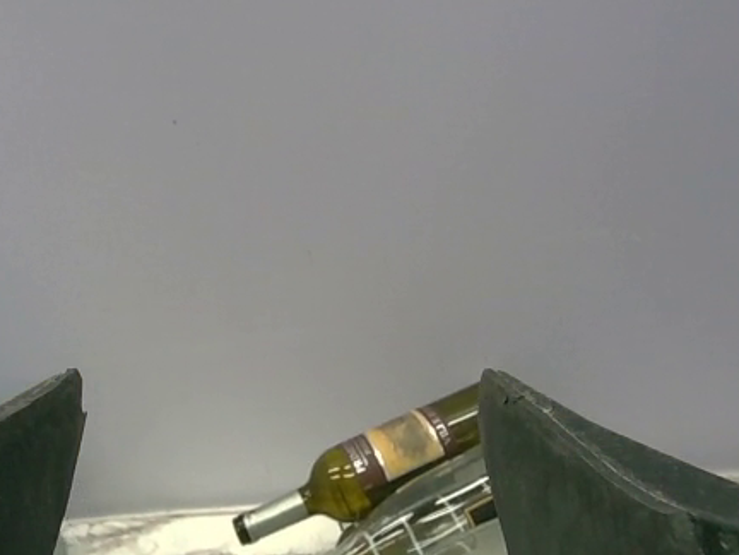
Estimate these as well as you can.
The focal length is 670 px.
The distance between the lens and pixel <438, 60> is 59.9 cm.
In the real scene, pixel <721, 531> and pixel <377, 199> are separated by 60.6 cm, point to point.
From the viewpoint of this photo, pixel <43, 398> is 12.2 cm away.
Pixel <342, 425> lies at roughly 78.9 cm from the camera.
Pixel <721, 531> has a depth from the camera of 6.6 cm.
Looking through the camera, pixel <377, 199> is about 66.3 cm away.
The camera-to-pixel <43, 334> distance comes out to 79.0 cm.
